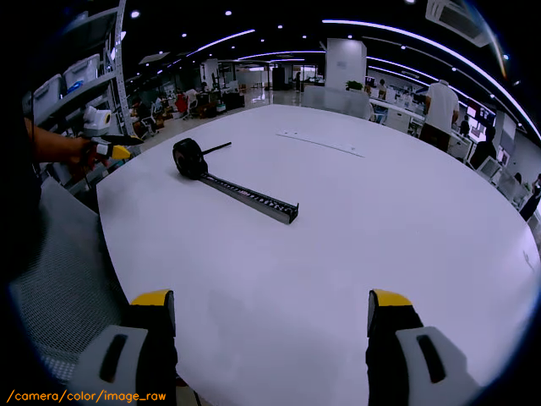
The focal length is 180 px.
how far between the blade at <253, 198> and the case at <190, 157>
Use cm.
About 18.0 cm.
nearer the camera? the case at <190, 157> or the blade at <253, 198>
The blade.
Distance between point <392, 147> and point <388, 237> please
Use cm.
About 48.9 cm.
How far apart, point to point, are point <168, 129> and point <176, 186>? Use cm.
About 430.7 cm.
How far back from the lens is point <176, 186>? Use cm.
About 35.9 cm.
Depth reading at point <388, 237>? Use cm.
About 23.7 cm.
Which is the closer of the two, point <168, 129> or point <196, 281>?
Point <196, 281>.
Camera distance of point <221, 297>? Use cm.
About 18.2 cm.
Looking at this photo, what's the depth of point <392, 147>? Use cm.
About 53.7 cm.
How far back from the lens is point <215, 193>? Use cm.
About 33.0 cm.
